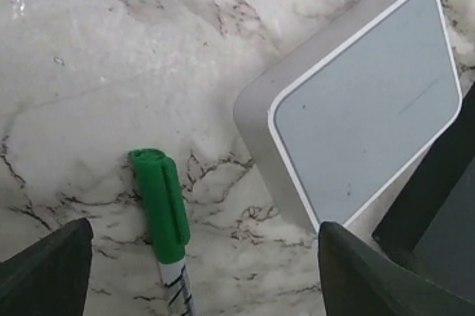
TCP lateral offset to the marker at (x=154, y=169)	Left by 1.8 cm
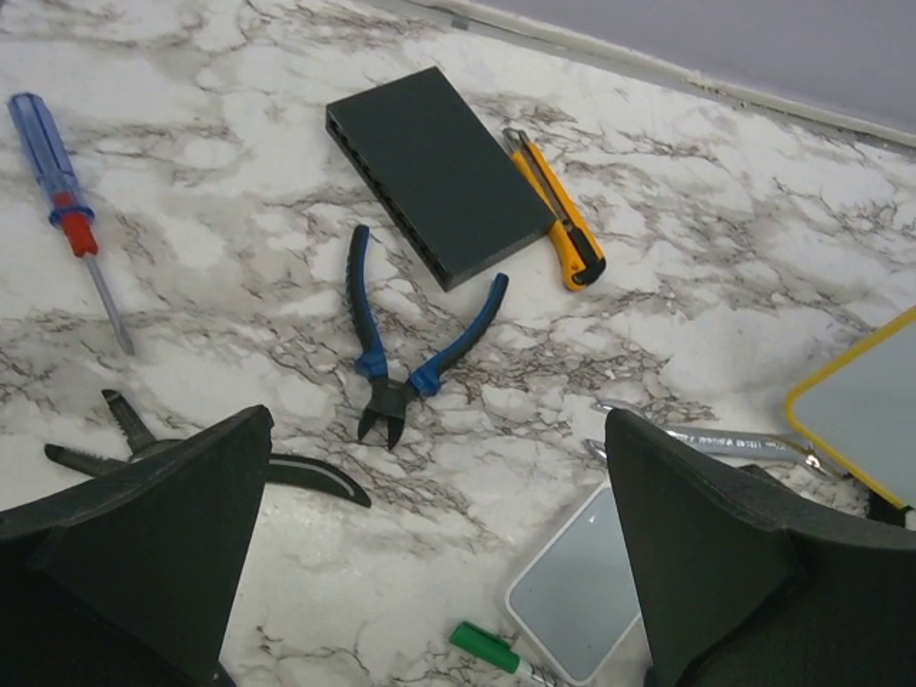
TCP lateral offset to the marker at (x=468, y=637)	Right by 1.0 cm
